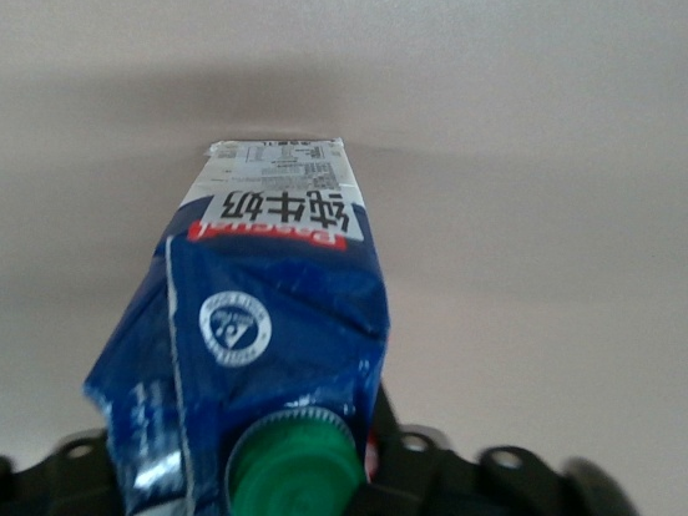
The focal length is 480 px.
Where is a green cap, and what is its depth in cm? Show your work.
Position in the image: (294, 466)
Opposite edges: (233, 466), (362, 466)
Apparent span = 362 − 233 = 129 px
Actual span ≈ 2.5 cm
Depth = focal length × actual span ÷ apparent span = 480 × 2.5 ÷ 129 = 9.3 cm
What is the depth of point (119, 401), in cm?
9.4
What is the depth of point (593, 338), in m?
0.311
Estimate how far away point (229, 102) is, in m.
0.264
